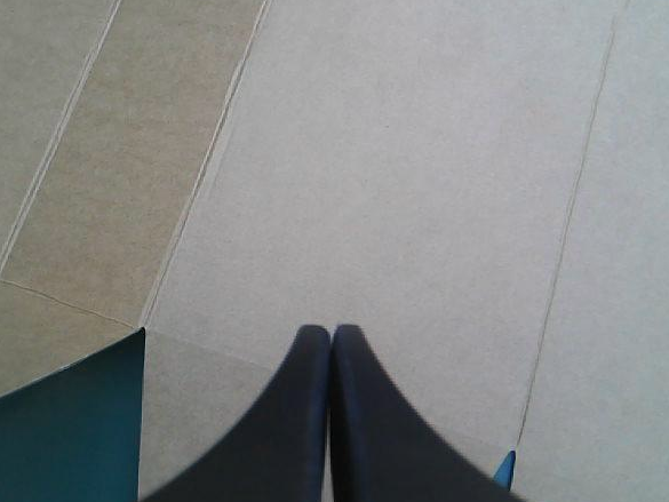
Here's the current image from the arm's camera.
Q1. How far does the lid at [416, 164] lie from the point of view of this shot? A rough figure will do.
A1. 12 inches

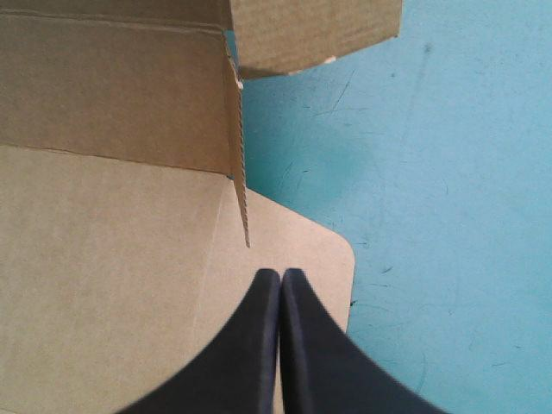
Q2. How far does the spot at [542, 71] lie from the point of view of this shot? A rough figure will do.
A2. 13 inches

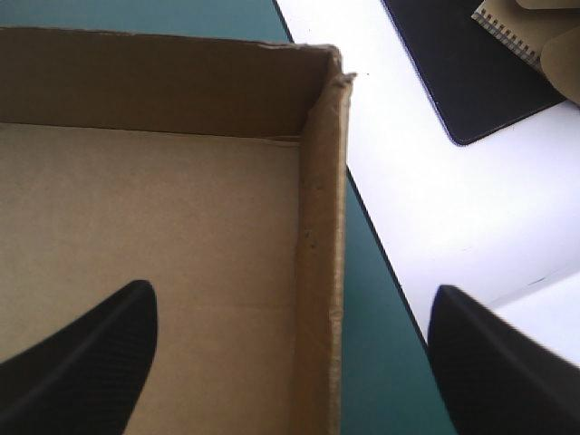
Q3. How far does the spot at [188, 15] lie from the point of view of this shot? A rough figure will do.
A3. 11 inches

